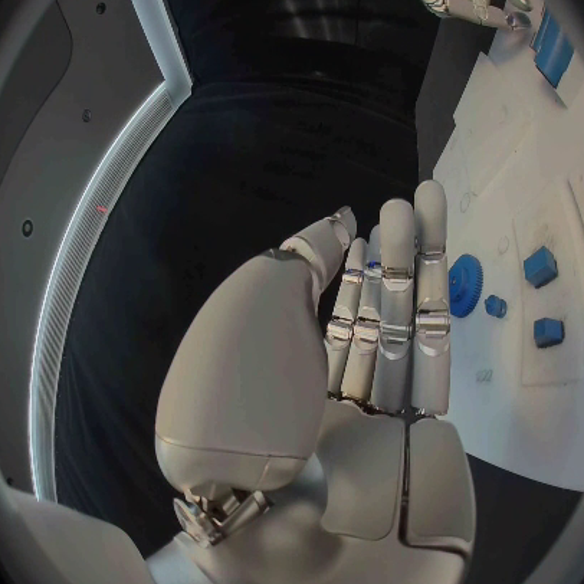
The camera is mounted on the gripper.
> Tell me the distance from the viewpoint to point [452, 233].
That's 0.202 m.
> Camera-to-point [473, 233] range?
Close to 0.159 m.
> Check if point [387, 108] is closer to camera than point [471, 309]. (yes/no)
No.
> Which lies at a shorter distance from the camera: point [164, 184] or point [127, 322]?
Point [127, 322].
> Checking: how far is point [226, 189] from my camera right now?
About 0.851 m.
